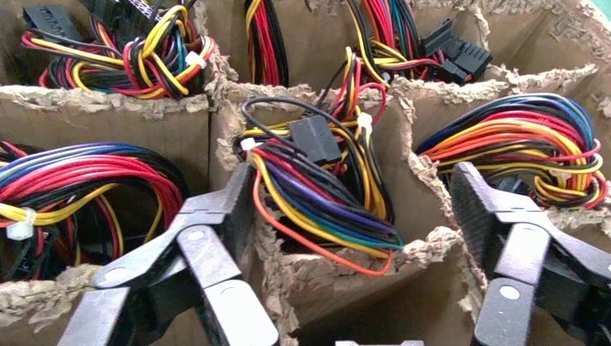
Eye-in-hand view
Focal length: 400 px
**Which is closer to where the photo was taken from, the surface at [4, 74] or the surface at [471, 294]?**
Looks like the surface at [471, 294].

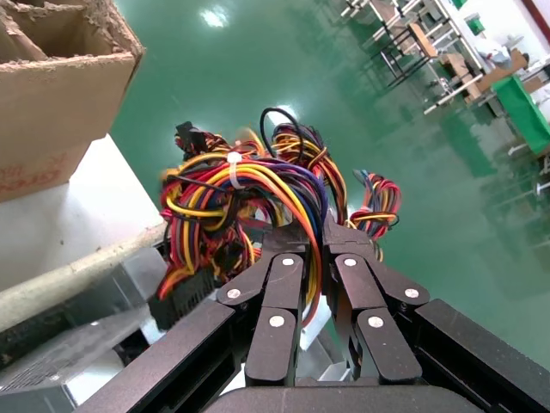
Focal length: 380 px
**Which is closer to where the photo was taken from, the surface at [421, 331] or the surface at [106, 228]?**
Looks like the surface at [421, 331].

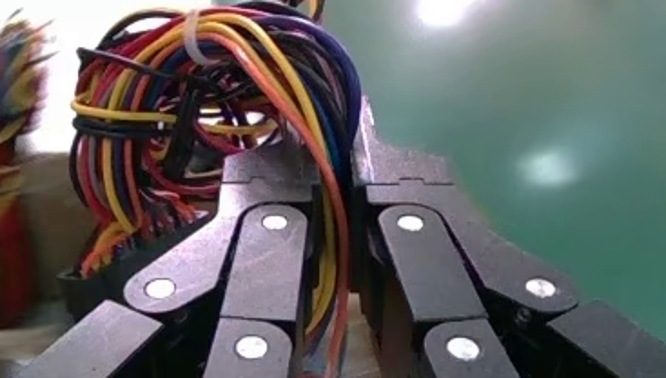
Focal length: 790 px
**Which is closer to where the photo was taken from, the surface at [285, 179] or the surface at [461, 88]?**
Looks like the surface at [285, 179].

